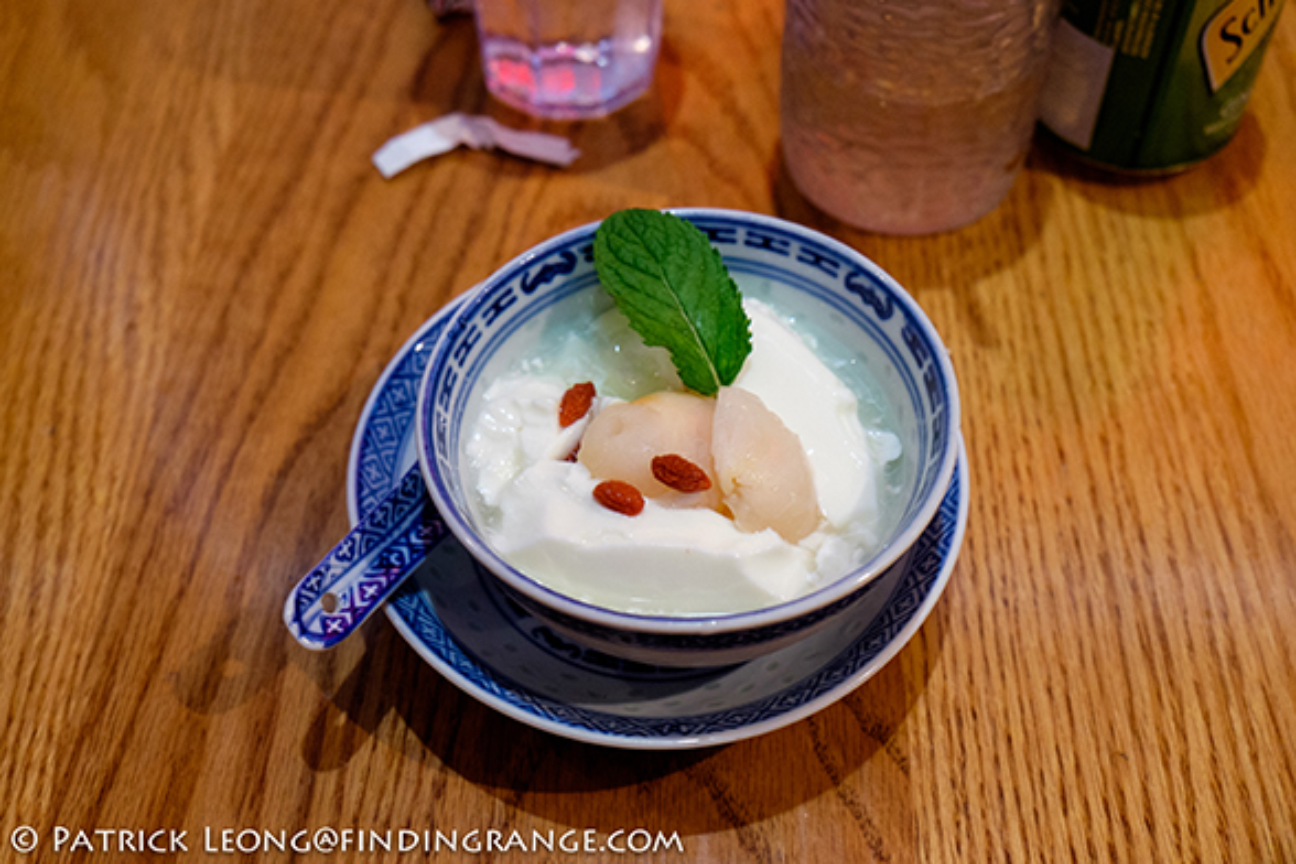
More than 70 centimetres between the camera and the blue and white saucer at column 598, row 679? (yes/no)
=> no
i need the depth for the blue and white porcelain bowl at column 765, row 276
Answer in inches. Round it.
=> 15 inches
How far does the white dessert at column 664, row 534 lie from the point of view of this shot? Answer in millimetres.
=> 334 millimetres
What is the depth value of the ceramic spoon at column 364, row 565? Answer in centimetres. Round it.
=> 34 centimetres
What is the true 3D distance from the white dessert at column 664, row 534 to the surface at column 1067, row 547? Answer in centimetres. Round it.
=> 11 centimetres
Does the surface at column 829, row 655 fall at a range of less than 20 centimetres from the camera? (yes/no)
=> no
